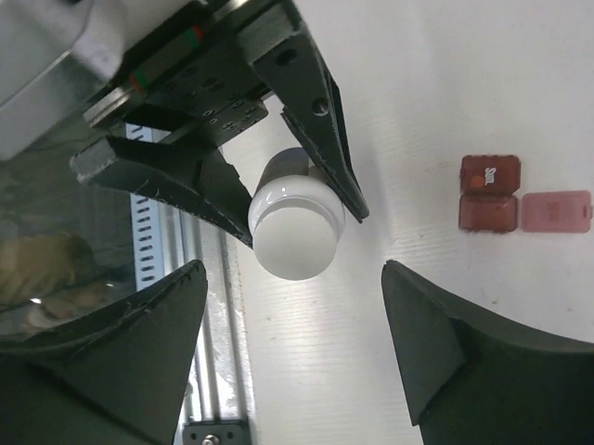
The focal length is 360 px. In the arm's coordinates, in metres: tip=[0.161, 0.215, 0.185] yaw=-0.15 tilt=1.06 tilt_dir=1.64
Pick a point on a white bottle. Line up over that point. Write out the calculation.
White bottle: at (295, 218)
Spot straight below the gripper: (311, 268)
Error right in the picture ≈ -0.003 m
Error up in the picture ≈ 0.022 m
Picture right, in the arm's axes = (cos(yaw), sin(yaw)) = (cos(-0.15), sin(-0.15)) = (0.989, -0.149)
Picture up, in the arm's axes = (-sin(yaw), cos(yaw)) = (0.149, 0.989)
Move = error right × picture right + error up × picture up = -0.003 × (0.989, -0.149) + 0.022 × (0.149, 0.989) = (0.000, 0.022) m
Target = tip + move = (0.161, 0.215) + (0.000, 0.022) = (0.161, 0.237) m
Length of the move = √(0.000² + 0.022²) = 0.022 m
Lined up to begin with (within 0.02 m)? 0.022 ≥ 0.02, so no
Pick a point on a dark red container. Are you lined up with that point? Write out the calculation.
Dark red container: at (484, 213)
Spot straight below the gripper: (311, 268)
Error right in the picture ≈ 0.089 m
Error up in the picture ≈ 0.043 m
Picture right, in the arm's axes = (cos(yaw), sin(yaw)) = (cos(-0.15), sin(-0.15)) = (0.989, -0.149)
Picture up, in the arm's axes = (-sin(yaw), cos(yaw)) = (0.149, 0.989)
Move = error right × picture right + error up × picture up = 0.089 × (0.989, -0.149) + 0.043 × (0.149, 0.989) = (0.094, 0.029) m
Target = tip + move = (0.161, 0.215) + (0.094, 0.029) = (0.255, 0.244) m
Length of the move = √(0.094² + 0.029²) = 0.098 m
Lined up (within 0.02 m)? 0.098 ≥ 0.02, so no
